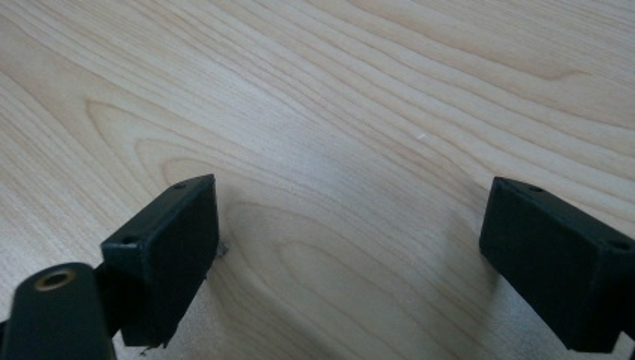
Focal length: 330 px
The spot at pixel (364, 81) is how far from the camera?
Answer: about 13.2 cm
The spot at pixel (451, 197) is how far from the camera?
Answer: about 10.9 cm
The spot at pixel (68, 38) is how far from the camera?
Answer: about 14.5 cm
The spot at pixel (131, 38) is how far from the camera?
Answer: about 14.5 cm
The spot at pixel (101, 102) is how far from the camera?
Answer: about 12.8 cm
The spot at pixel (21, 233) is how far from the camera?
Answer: about 10.5 cm
